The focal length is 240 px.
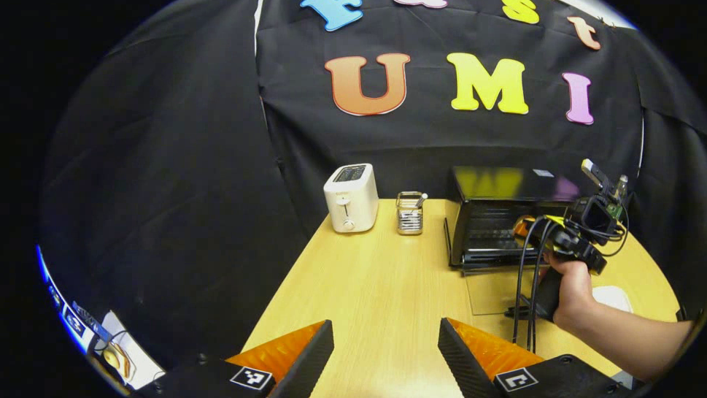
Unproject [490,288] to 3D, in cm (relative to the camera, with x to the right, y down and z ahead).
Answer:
(27.1, 19.9, 37.4)

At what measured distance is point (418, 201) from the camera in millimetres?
594

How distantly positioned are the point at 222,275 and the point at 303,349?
0.740 meters

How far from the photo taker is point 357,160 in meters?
0.862

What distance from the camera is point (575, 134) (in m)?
0.592

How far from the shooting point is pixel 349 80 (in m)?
0.762

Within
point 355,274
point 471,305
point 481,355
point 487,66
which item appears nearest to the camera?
point 481,355

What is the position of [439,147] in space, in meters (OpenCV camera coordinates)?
(0.310, -0.226, 0.806)

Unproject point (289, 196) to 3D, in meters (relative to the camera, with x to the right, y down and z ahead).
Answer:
(-0.270, -0.015, 0.953)

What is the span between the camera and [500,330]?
0.278 metres

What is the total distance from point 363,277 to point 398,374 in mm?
252

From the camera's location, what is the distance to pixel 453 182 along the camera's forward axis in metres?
0.489

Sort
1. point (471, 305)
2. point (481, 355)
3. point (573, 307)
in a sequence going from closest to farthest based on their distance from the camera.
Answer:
point (481, 355) → point (573, 307) → point (471, 305)

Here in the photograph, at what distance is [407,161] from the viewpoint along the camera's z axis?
842 mm

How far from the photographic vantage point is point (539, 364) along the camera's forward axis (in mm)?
48

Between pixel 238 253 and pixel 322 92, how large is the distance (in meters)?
0.708

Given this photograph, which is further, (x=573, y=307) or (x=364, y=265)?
(x=364, y=265)

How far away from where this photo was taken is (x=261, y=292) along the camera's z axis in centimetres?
81.0

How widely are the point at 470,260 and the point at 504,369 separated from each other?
413 millimetres

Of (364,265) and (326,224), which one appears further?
(326,224)

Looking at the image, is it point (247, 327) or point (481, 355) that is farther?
point (247, 327)

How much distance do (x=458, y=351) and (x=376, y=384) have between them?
0.885 feet

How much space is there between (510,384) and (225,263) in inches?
32.58
